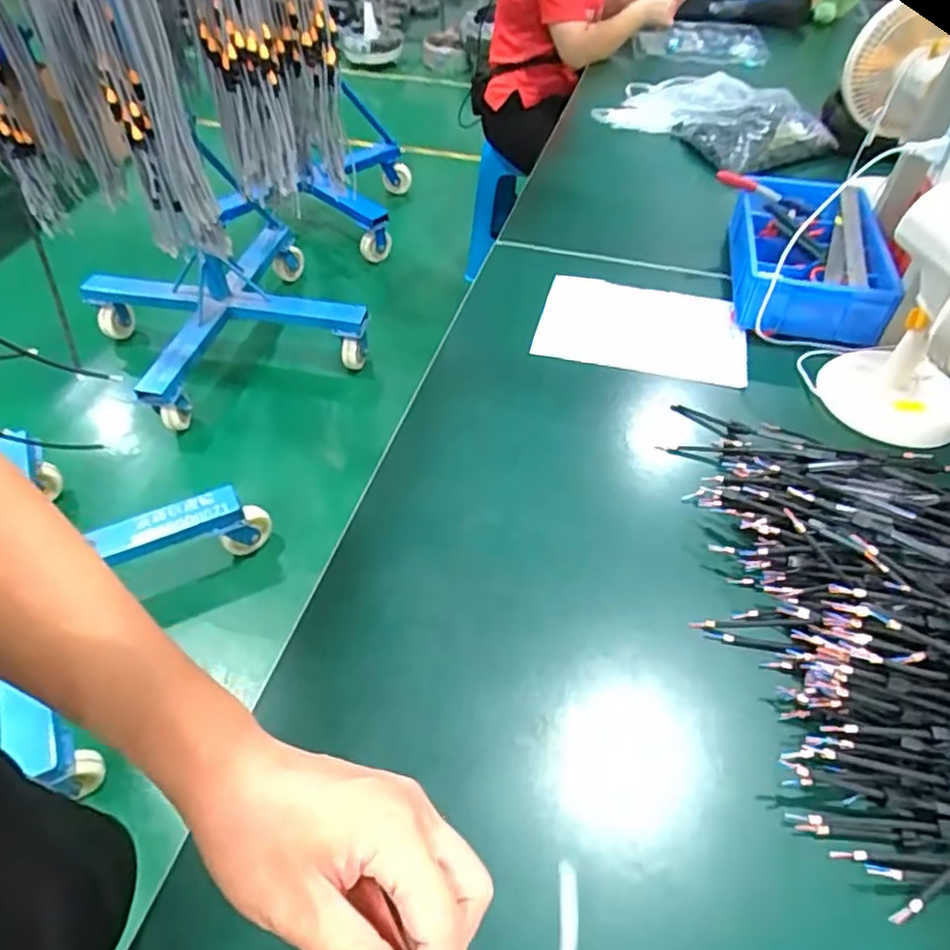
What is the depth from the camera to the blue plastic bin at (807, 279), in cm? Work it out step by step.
Edges: (730, 279), (902, 280)
Actual span parallel to the image plane ≈ 25.9 cm
Span in the image = √((902 − 730)² + (280 − 279)²) = 172 px
Focal length ≈ 660 px
Depth = focal length × actual span ÷ span in the image = 660 × 25.9 ÷ 172 = 99.4 cm
